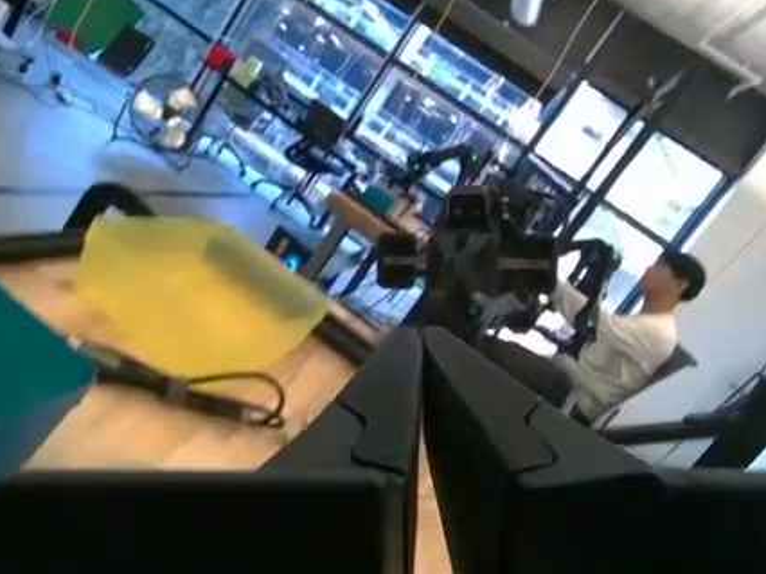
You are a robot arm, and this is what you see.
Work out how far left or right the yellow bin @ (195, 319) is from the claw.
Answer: 6.4 inches left
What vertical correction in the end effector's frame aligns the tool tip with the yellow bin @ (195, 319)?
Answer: 6.6 inches down
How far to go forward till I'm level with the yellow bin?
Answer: around 14.1 inches
